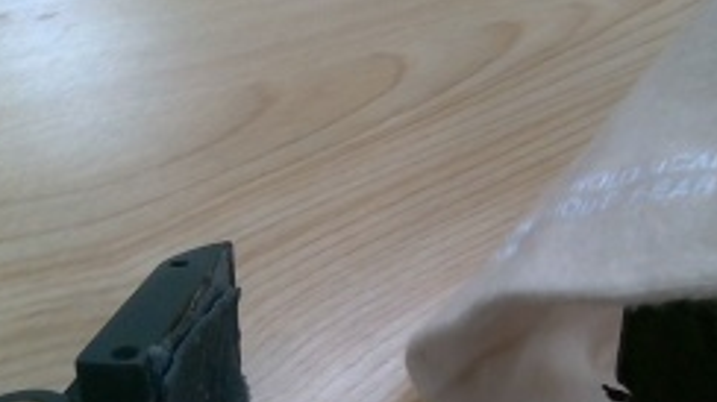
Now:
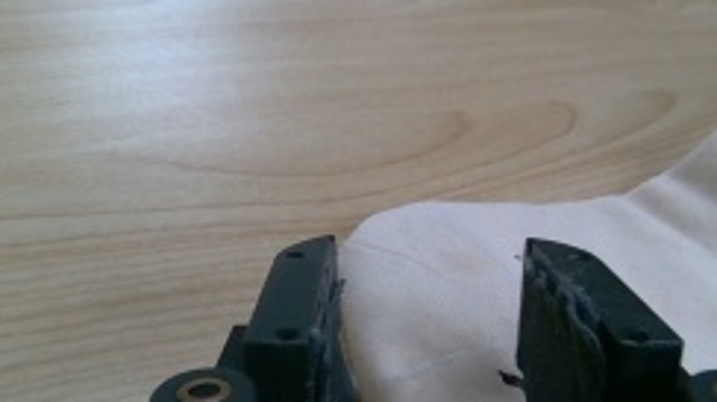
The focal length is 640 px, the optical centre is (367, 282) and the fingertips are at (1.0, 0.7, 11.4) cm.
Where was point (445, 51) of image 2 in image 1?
[243, 13]
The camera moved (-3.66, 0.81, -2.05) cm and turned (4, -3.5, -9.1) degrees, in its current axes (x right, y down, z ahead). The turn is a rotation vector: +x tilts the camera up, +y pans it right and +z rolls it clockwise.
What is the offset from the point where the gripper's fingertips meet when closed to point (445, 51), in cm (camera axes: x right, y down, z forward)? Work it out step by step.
In image 1: (243, 13)
Lens distortion: small
Without the rotation = (243, 13) rotated by (-4, 3.5, 9.1) degrees = (325, 53)
Shift in x = 325 - 445 = -120 px
Pixels from centre = 325 - 367 = -42 px
Depth = (focal length * move right - pixels from centre * move ahead) / shift = (640 * (-3.66) - (-42) * (-2.05)) / (-120) = (-2342.4 - 86.1) / (-120) = -2428.5 / (-120) = 20.2 cm
Right of the camera = (x - centre x) * depth / focal length = (445 - 367) * 20.2 / 640 = 2.5 cm
Down from the camera = (y - centre y) * depth / focal length = (51 - 282) * 20.2 / 640 = -7.3 cm
Offset = (right, down, depth) - fingertips = (2.5, -7.3, 20.2) - (1.0, 0.7, 11.4) = (1.5, -8.0, 8.8) cm
Between the fingers? no
